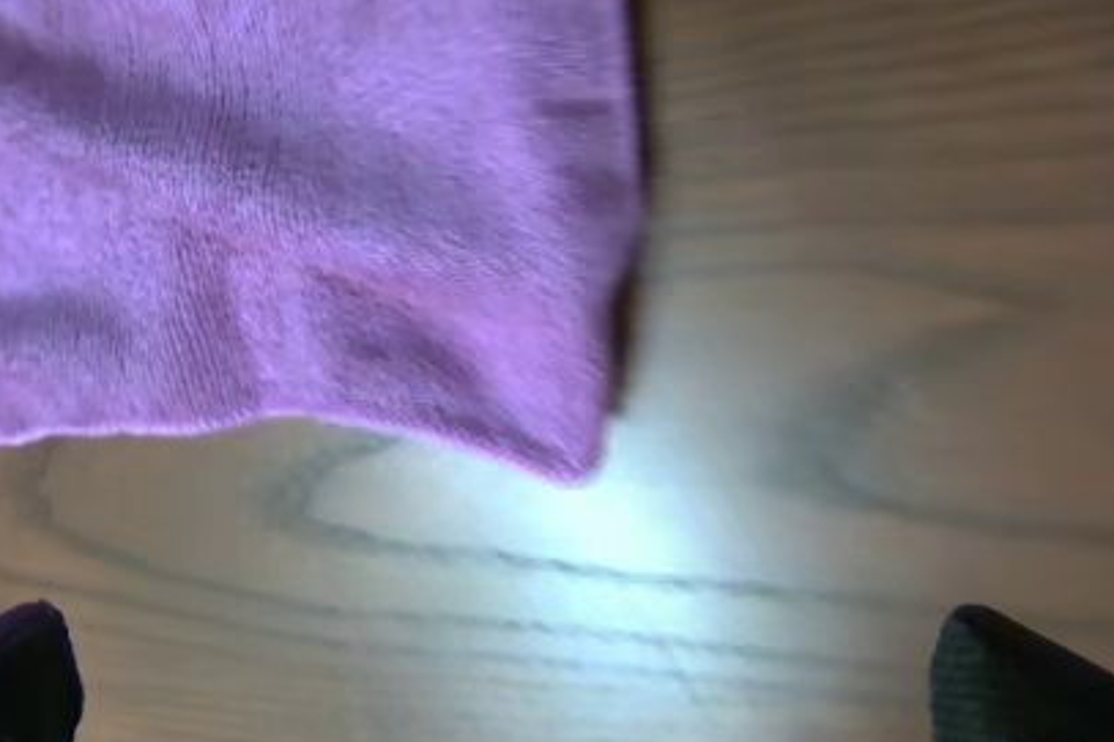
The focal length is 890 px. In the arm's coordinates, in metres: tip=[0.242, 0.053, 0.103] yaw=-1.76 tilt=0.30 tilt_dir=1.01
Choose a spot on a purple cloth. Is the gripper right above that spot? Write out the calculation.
Purple cloth: pixel (149, 135)
Where the gripper would land: (638, 346)
Error right in the picture ≈ -0.111 m
Error up in the picture ≈ 0.045 m
Picture right, in the arm's axes = (cos(yaw), sin(yaw)) = (cos(-1.76), sin(-1.76)) = (-0.188, -0.982)
Picture up, in the arm's axes = (-sin(yaw), cos(yaw)) = (0.982, -0.188)
Move = error right × picture right + error up × picture up = -0.111 × (-0.188, -0.982) + 0.045 × (0.982, -0.188) = (0.065, 0.101) m
Goal = tip + move = (0.242, 0.053) + (0.065, 0.101) = (0.307, 0.154) m
Length of the move = √(0.065² + 0.101²) = 0.120 m
Lined up (within 0.02 m)? 0.120 ≥ 0.02, so no
